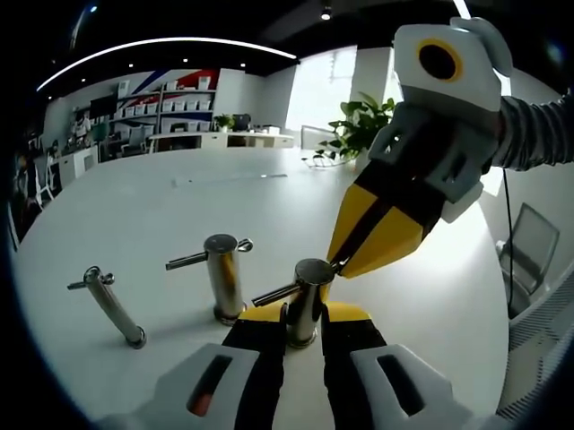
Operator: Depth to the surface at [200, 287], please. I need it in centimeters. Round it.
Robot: ~14 cm.
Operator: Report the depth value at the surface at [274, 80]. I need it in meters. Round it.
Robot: ~3.99 m.
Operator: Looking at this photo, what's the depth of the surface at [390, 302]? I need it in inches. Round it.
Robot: ~6 in.
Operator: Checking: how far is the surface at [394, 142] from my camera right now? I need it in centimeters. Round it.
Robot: ~11 cm.
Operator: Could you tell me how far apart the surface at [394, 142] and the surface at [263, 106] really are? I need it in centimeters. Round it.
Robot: ~546 cm.
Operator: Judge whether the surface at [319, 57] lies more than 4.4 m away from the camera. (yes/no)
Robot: No.
